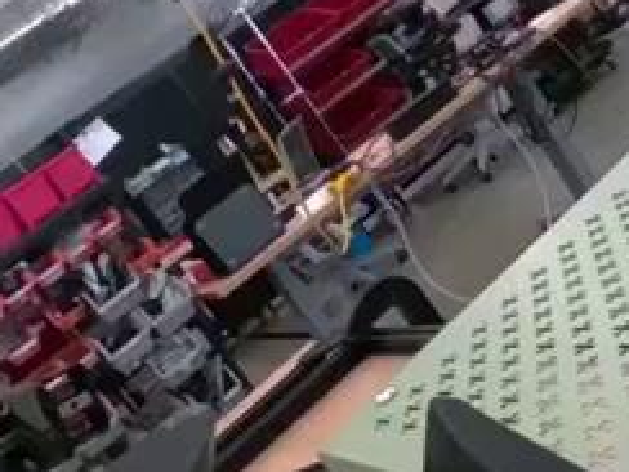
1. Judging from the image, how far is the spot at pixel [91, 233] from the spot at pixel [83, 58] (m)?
2.73
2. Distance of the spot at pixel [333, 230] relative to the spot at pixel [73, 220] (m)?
0.76
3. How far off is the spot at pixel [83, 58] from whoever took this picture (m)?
4.77
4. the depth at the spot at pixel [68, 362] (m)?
2.27
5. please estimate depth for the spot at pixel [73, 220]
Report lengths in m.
2.35
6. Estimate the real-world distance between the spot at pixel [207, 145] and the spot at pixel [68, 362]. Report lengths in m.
2.86
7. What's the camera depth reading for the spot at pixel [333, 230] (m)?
2.47
